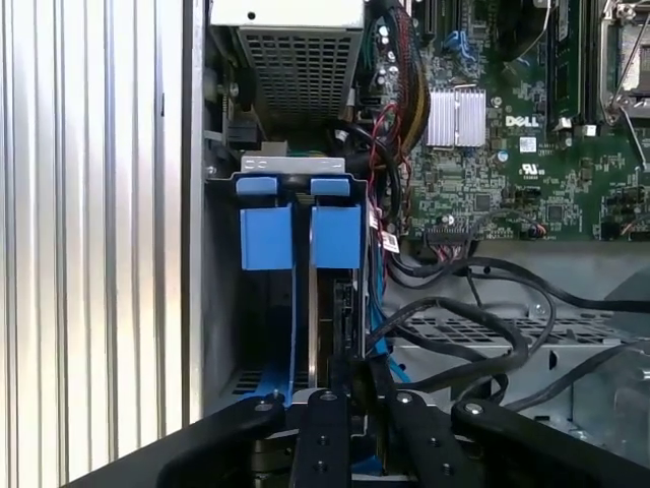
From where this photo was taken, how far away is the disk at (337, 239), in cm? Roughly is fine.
Roughly 17 cm.
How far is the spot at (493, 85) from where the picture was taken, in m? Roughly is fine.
The spot at (493, 85) sits about 0.31 m away.
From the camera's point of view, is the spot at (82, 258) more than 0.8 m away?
No.
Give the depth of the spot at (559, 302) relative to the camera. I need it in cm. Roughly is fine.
32 cm.
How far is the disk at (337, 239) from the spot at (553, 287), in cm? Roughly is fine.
Close to 23 cm.
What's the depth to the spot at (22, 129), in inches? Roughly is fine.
That's 12 in.
